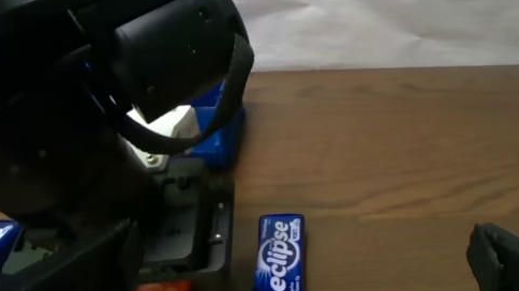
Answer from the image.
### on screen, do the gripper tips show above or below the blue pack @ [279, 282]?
above

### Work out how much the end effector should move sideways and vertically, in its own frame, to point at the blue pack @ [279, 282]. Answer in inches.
0.9 left / 5.7 down

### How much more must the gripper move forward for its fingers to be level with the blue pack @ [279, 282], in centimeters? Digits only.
8.5

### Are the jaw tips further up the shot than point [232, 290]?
yes

